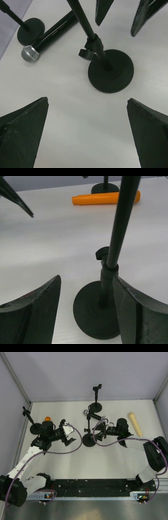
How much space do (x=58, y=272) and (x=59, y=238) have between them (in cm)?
11.3

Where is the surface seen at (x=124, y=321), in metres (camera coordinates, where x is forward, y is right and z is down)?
(0.104, 0.030, 0.046)

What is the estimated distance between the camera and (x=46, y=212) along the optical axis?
1.591 feet

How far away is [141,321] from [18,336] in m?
0.058

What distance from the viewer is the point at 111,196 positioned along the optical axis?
1.541 ft

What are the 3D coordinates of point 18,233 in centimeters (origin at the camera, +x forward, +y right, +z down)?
(43.0, -19.7, -8.1)

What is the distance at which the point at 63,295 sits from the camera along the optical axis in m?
0.303

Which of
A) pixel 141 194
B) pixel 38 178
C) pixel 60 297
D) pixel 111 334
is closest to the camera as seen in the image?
pixel 111 334

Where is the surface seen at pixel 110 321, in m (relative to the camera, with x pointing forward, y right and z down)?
(0.254, 0.048, 0.113)

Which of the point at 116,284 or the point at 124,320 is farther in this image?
the point at 116,284

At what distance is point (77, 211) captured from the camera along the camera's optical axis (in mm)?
478

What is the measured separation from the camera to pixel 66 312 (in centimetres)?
28.1

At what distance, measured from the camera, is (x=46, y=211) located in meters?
0.489

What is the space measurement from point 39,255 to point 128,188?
1.051 ft

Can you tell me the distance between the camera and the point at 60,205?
505 millimetres

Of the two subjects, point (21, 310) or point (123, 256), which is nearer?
point (21, 310)

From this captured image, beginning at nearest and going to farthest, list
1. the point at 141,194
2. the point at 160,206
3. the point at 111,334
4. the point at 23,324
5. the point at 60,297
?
the point at 23,324 < the point at 111,334 < the point at 60,297 < the point at 160,206 < the point at 141,194

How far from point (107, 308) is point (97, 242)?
0.187m

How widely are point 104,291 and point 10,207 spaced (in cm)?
48.4

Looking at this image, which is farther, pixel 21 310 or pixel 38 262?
pixel 38 262

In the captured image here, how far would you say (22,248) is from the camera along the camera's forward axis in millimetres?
391

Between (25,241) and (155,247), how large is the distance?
1.187ft

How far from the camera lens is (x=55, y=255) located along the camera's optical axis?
0.370 meters
